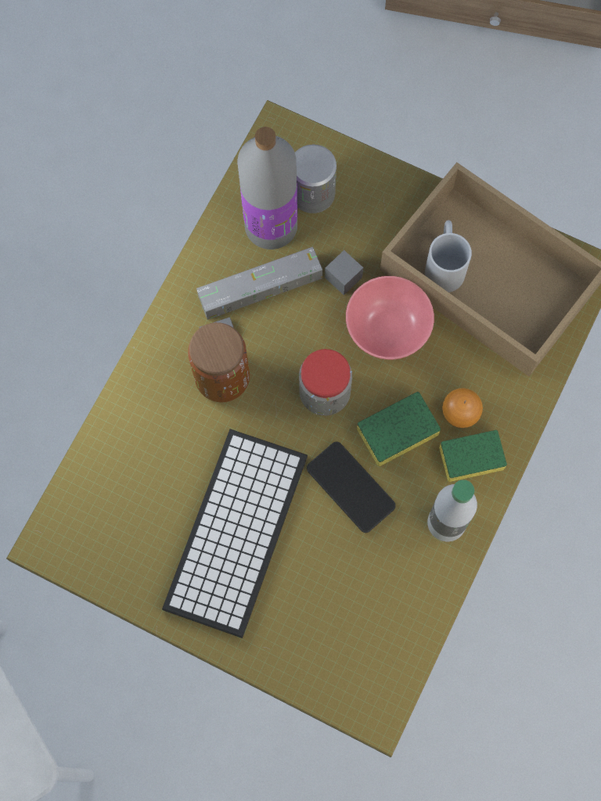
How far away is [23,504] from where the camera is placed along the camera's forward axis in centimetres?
302.4

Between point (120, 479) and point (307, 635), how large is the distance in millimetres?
382

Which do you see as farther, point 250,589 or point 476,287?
point 476,287

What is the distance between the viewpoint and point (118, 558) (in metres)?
2.03

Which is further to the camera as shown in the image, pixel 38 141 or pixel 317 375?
pixel 38 141

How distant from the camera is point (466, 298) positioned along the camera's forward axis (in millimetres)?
2145

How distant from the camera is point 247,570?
201.0cm

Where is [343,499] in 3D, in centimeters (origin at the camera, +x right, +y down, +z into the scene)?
(6.6, 15.4, 204.6)

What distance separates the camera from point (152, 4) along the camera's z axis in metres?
3.40

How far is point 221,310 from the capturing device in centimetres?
212.6

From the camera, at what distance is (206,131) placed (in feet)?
10.80

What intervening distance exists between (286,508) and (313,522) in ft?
0.16

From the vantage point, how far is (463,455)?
2.04 metres

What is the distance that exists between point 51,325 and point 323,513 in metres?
1.32

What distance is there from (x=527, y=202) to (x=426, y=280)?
1.24m

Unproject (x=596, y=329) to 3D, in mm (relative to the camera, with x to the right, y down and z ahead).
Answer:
(707, -169, 3137)

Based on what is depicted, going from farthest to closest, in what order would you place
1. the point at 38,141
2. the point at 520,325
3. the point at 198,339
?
the point at 38,141
the point at 520,325
the point at 198,339
